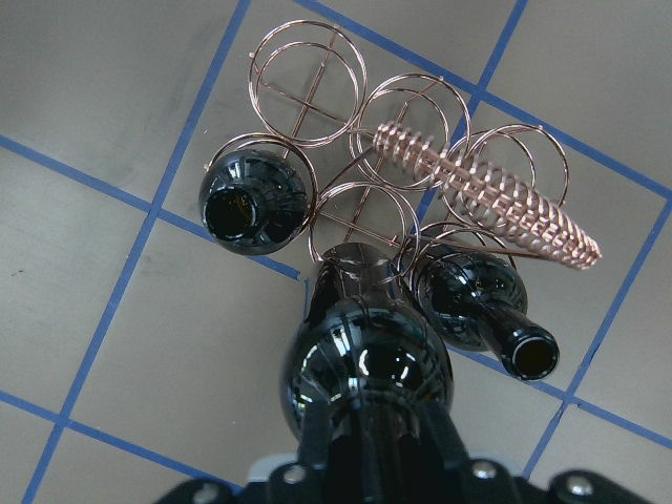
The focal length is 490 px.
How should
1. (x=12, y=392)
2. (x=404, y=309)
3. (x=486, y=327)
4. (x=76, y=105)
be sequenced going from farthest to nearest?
(x=12, y=392)
(x=76, y=105)
(x=486, y=327)
(x=404, y=309)

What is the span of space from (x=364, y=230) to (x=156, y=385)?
26.5cm

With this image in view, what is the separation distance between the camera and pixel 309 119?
1.529ft

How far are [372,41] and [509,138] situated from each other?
160mm

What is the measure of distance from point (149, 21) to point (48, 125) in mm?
136

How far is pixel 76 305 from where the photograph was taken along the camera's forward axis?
1.574 ft

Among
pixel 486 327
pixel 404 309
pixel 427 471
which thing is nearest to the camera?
pixel 427 471

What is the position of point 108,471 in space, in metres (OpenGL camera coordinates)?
(-0.245, -0.234, -0.507)

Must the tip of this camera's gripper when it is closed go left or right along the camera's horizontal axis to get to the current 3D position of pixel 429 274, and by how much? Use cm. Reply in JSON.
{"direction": "right", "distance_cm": 5.4}

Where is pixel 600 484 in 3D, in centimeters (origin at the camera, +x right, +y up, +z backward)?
(5.5, -5.1, -10.3)

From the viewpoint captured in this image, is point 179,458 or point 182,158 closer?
point 182,158

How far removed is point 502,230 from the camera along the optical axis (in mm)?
171

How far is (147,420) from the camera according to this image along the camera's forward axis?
501mm

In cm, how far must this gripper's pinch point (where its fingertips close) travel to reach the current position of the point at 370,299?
5.9

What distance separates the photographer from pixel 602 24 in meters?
0.471

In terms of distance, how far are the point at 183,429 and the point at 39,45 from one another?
1.304ft

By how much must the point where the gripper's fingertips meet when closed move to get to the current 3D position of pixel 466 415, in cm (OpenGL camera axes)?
(12.3, -11.9, -36.2)

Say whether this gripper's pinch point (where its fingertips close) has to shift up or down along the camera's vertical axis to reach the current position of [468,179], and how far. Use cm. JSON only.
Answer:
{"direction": "up", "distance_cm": 8.4}

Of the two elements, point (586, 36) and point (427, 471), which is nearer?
point (427, 471)

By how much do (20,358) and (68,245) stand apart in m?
0.128

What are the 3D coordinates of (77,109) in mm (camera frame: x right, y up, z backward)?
(-249, 131, -454)

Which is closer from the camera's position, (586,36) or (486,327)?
(486,327)

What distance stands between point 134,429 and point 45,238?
0.213m

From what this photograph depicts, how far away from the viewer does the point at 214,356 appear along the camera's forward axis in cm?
49.6

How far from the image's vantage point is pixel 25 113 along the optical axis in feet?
1.481

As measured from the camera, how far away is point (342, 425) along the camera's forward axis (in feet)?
0.500

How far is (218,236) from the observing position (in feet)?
0.751
